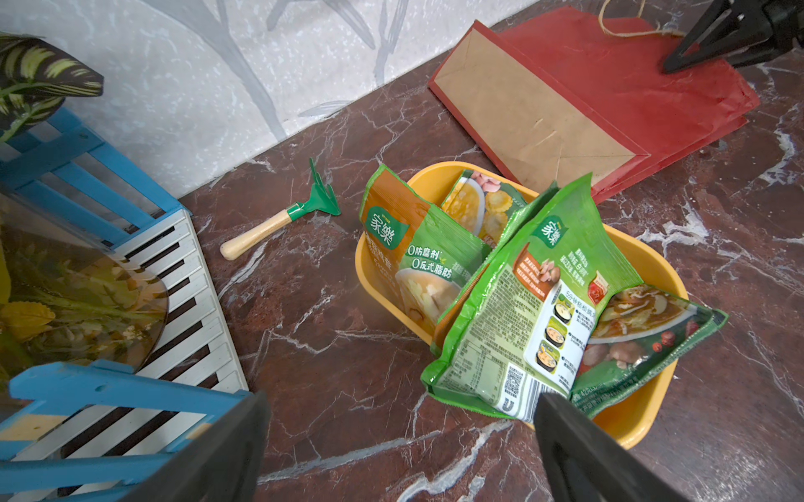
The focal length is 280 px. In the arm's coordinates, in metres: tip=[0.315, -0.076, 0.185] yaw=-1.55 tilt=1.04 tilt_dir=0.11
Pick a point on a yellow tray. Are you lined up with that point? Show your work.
Yellow tray: pixel (630, 427)
Where the gripper would land, going straight down: (432, 428)
Error right in the image ~ 0.125 m
Error up in the image ~ -0.004 m
Image right, in the arm's axes = (cos(yaw), sin(yaw)) = (cos(-1.55), sin(-1.55)) = (0.021, -1.000)
Image up, in the arm's axes = (-sin(yaw), cos(yaw)) = (1.000, 0.021)
Move = error right * image right + error up * image up = 0.125 * (0.021, -1.000) + (-0.004) * (1.000, 0.021) = (-0.001, -0.125) m
Goal = tip + move = (0.315, -0.076) + (-0.001, -0.125) = (0.314, -0.201) m
Distance to move = sqrt((-0.001)**2 + (-0.125)**2) = 0.125 m
Lined up (within 0.02 m)? 0.125 >= 0.02, so no
